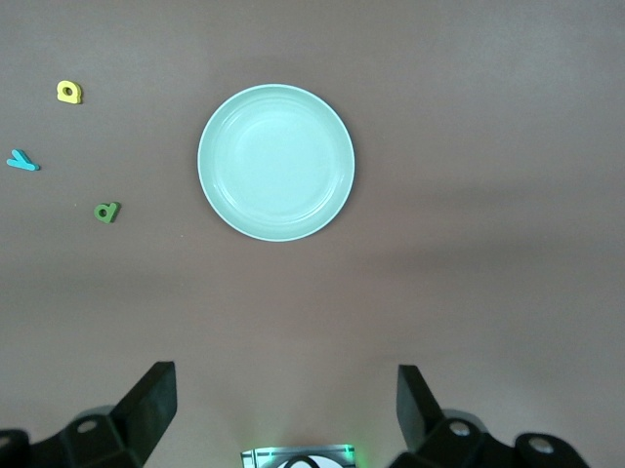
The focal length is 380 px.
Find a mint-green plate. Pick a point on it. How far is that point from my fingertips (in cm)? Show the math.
Where the fingertips would meet: pixel (290, 372), depth: about 16.4 cm
Mint-green plate: pixel (276, 150), depth: about 49.3 cm
Ahead = object depth - fingertip depth = 49.3 - 16.4 = 32.9 cm
Right of the fingertips: about -3.9 cm
Down from the fingertips: about -17.1 cm
Distance = sqrt(ahead^2 + right^2 + down^2) = sqrt(32.9^2 + (-3.9)^2 + (-17.1)^2) = 37.3 cm
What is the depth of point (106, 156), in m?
0.49
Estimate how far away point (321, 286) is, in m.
0.56
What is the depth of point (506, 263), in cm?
55.4
